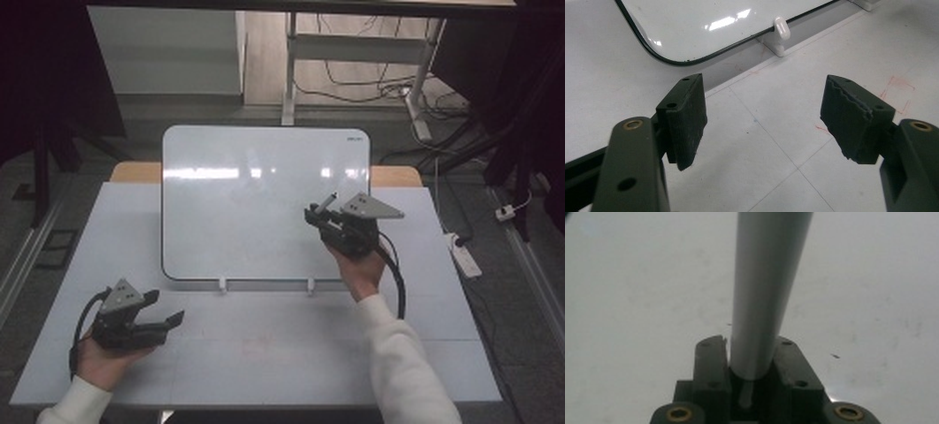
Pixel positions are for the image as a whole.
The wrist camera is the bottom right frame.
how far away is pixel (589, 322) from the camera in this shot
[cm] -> approx. 22.4 centimetres
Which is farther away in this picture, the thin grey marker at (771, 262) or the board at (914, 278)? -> the board
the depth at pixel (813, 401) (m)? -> approx. 0.077 metres
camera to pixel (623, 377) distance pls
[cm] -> approx. 18.8 centimetres
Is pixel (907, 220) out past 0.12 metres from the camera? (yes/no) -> yes
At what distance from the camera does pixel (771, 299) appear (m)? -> approx. 0.067 metres
